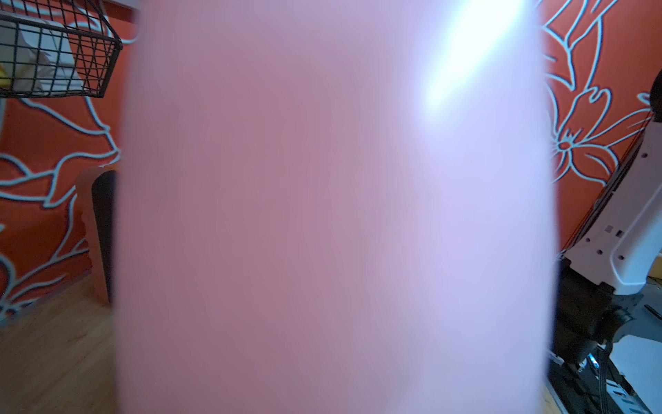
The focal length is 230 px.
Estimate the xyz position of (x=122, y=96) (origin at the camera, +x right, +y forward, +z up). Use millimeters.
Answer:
(-370, 401, 168)

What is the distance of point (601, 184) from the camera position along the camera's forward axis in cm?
56.4

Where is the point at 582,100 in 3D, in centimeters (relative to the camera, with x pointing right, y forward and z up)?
(54.5, 50.7, 20.5)

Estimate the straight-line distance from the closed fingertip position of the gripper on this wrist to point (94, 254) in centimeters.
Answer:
35.0

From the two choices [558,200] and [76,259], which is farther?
[558,200]

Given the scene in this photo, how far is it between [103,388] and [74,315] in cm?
12.6

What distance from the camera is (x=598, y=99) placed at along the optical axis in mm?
501

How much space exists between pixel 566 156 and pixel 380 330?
28.77 inches

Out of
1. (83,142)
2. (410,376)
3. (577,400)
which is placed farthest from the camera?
(83,142)

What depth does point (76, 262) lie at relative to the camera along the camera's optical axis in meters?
0.38

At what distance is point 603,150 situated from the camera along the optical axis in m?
0.54

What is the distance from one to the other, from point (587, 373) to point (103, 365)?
659 millimetres

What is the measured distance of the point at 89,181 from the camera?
0.24 m

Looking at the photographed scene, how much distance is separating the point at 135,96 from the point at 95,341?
0.35 metres

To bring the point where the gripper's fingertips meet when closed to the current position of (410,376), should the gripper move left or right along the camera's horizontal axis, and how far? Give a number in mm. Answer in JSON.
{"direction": "right", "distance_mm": 21}

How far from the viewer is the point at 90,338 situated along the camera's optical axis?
0.29 m

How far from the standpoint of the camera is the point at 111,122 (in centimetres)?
39.3

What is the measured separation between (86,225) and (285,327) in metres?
0.33

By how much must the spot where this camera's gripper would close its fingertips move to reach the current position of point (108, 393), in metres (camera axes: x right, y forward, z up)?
(-0.240, 0.149, -0.140)

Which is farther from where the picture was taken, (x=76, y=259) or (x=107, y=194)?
(x=76, y=259)

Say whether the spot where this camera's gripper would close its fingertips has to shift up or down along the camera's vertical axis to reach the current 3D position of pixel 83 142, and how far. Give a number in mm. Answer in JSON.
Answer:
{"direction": "up", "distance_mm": 134}

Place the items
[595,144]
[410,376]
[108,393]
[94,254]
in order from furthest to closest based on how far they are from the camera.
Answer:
[595,144] → [94,254] → [108,393] → [410,376]

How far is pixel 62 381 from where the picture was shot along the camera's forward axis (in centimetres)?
24.7

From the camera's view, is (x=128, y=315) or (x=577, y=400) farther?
(x=577, y=400)

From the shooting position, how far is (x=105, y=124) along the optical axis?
38.4 centimetres

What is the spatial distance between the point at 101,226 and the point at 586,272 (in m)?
0.63

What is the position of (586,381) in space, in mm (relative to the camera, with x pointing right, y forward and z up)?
(372, 342, -251)
